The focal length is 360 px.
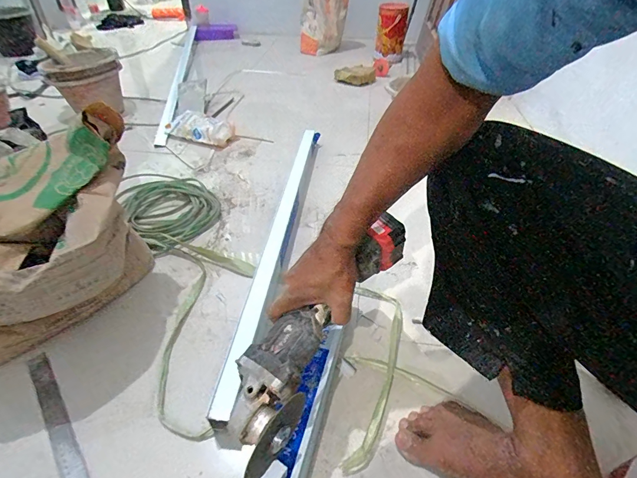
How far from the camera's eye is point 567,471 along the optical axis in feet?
1.308

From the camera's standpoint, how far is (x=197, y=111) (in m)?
1.311

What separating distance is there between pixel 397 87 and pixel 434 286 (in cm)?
96.5

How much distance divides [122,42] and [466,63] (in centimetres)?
254.2

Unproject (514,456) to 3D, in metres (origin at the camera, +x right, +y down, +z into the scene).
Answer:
(0.237, 0.262, 0.431)

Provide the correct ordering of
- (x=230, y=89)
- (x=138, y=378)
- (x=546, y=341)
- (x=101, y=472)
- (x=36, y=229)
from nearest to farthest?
(x=546, y=341)
(x=101, y=472)
(x=36, y=229)
(x=138, y=378)
(x=230, y=89)

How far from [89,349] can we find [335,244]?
48.3cm

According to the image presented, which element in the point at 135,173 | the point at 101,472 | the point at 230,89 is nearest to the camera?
the point at 101,472

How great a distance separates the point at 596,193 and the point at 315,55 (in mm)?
1895

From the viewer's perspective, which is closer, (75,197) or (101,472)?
(101,472)

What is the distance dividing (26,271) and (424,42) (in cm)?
201.5

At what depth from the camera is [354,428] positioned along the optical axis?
1.769 feet

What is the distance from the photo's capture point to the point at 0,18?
1707mm

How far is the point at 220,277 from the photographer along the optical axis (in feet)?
2.501

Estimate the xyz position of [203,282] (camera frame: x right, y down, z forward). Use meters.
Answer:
(-0.241, 0.091, 0.748)

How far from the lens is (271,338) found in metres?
0.430

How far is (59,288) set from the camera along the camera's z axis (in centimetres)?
49.9

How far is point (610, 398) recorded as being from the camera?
1.874ft

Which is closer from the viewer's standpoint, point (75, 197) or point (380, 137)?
point (380, 137)

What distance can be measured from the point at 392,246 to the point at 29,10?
2299 mm

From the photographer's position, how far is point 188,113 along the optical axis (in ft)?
4.301

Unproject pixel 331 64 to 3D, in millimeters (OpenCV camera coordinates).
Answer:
(75, -983, 2017)

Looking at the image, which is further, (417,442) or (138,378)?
(138,378)
